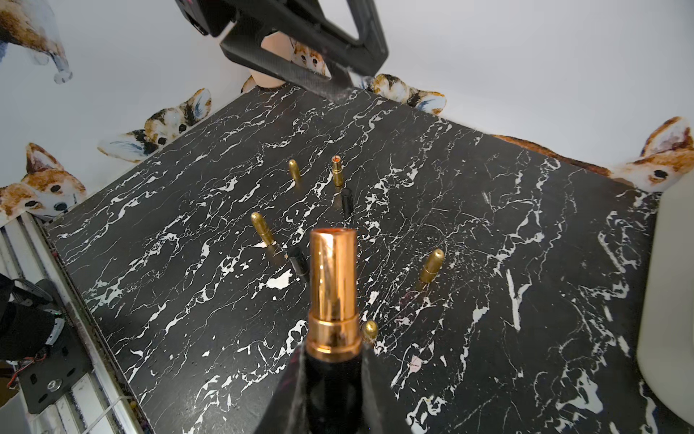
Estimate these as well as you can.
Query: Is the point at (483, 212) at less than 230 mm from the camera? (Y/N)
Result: N
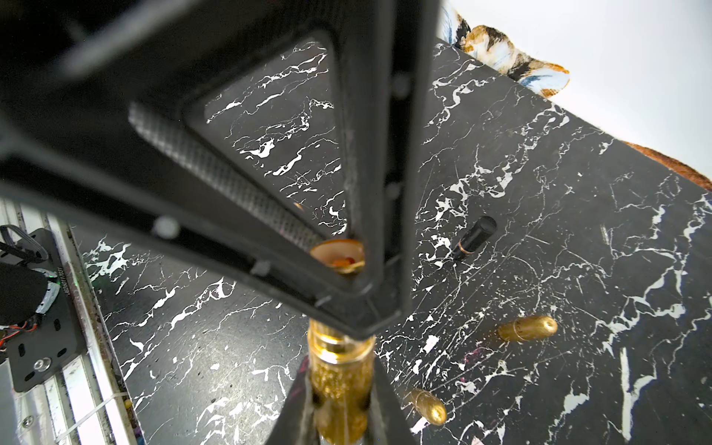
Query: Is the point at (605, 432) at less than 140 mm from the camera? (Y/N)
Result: N
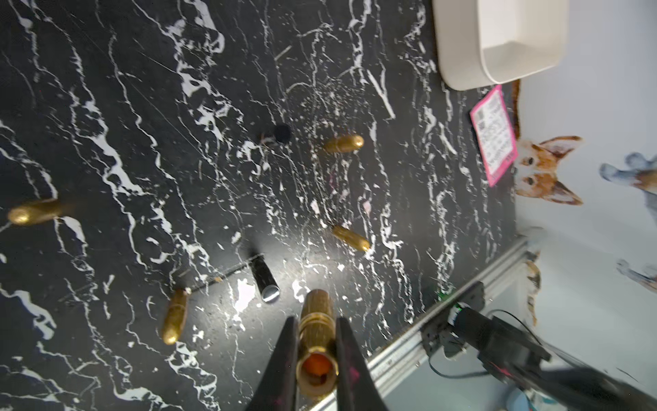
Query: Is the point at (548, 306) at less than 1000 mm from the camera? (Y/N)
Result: Y
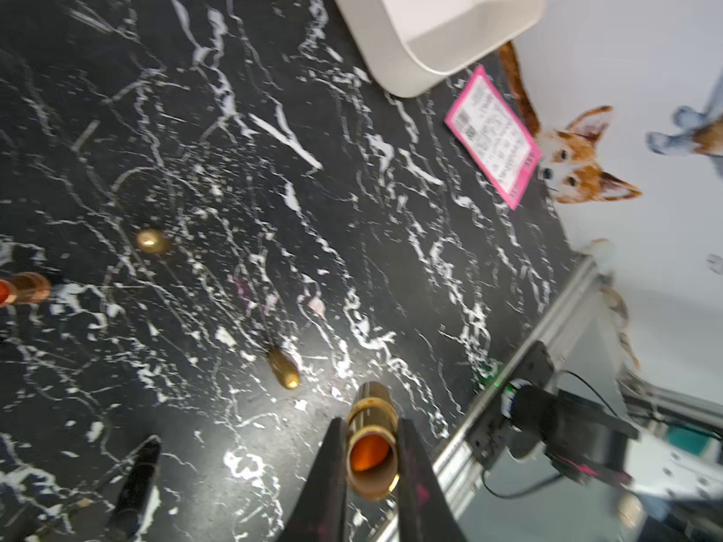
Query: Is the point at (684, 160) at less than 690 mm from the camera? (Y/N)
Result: Y
